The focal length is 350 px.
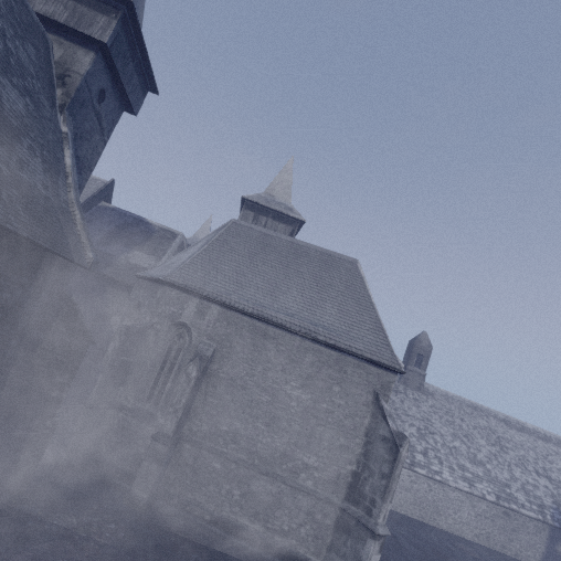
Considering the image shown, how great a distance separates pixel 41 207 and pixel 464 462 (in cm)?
2975

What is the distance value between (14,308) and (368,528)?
12430 mm

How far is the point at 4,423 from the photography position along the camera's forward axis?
941cm

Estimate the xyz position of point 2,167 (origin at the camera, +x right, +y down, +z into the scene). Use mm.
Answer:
(-6021, -2436, 7333)

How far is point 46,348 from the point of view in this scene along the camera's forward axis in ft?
32.7

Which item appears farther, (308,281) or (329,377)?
(308,281)

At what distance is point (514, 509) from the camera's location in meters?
24.1

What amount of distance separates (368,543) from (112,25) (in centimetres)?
1864

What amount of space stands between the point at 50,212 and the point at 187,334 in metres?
7.04

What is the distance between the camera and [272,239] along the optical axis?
17830 mm

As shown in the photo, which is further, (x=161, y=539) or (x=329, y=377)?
(x=329, y=377)

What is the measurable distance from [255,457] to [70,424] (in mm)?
6942

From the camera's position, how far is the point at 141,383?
45.0ft

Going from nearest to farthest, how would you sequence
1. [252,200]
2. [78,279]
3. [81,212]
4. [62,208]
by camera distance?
[62,208] < [81,212] < [78,279] < [252,200]

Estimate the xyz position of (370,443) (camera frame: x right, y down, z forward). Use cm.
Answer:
(319, 587, 1274)

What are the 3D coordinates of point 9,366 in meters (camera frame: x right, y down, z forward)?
(-7.46, 2.37, 9.16)

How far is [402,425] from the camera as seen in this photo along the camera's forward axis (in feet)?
87.0

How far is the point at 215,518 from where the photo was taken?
1228 centimetres

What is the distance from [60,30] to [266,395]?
14514 mm

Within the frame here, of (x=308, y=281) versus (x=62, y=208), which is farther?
(x=308, y=281)

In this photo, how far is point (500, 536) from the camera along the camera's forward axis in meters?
23.9

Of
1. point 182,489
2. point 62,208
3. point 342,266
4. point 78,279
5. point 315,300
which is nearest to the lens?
point 62,208

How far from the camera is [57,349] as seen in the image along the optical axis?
1012 centimetres
